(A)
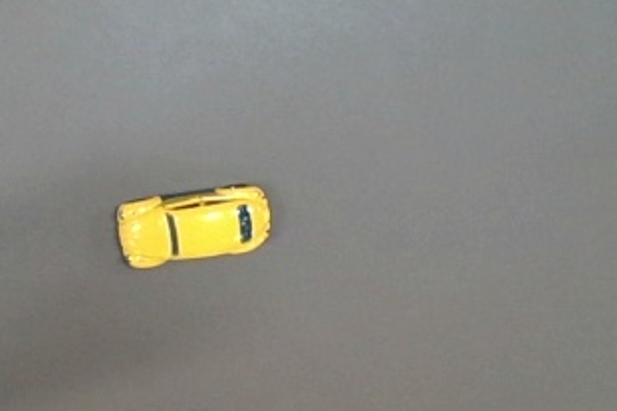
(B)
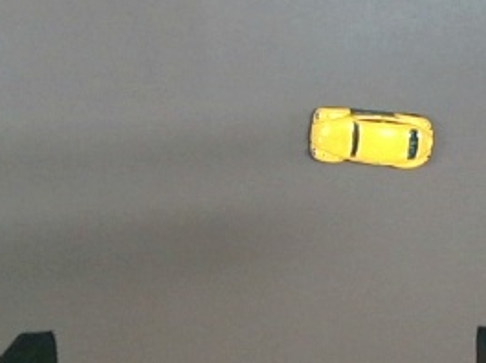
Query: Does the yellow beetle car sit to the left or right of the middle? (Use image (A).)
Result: left
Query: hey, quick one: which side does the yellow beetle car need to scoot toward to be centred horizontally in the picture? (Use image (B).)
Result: left
